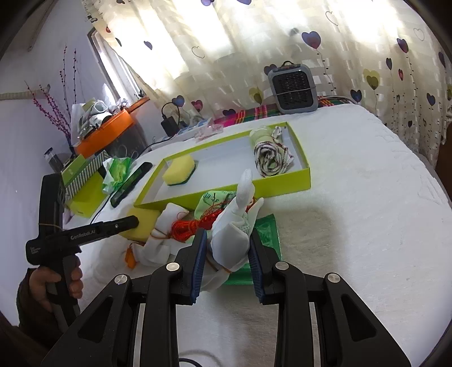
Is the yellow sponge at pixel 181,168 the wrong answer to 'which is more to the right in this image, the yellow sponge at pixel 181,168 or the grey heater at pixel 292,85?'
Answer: Yes
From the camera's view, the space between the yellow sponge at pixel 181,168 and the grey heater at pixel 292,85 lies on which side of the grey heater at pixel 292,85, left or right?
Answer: Left
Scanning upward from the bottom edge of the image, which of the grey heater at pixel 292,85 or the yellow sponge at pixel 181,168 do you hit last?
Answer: The grey heater
